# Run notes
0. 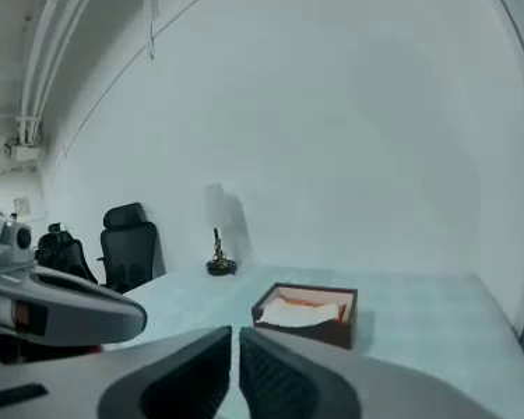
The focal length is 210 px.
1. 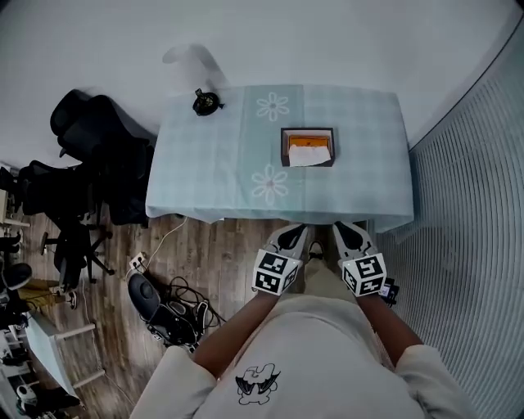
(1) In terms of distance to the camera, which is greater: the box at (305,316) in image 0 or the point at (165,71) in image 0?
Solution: The point at (165,71) in image 0.
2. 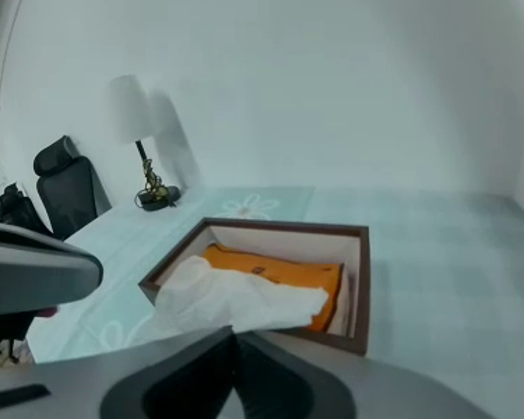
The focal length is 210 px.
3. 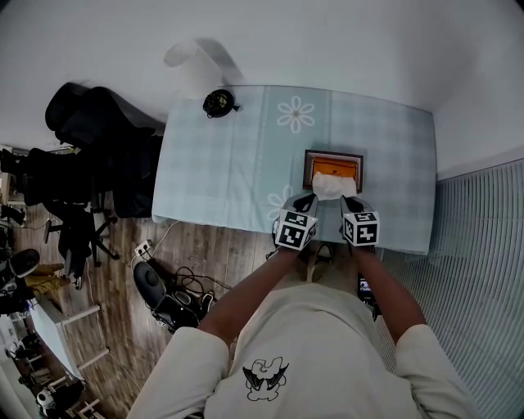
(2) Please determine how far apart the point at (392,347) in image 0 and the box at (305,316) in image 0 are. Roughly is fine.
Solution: 8 inches.
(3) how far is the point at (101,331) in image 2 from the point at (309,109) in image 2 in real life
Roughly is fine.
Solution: 22 inches.
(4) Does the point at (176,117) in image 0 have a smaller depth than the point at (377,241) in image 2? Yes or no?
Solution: No.
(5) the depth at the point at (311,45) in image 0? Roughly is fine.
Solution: 26 inches.
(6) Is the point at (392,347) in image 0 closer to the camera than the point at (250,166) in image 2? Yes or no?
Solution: Yes.
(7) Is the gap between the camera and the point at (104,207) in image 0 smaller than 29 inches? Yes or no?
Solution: No.
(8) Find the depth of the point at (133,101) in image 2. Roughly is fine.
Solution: 18 inches.
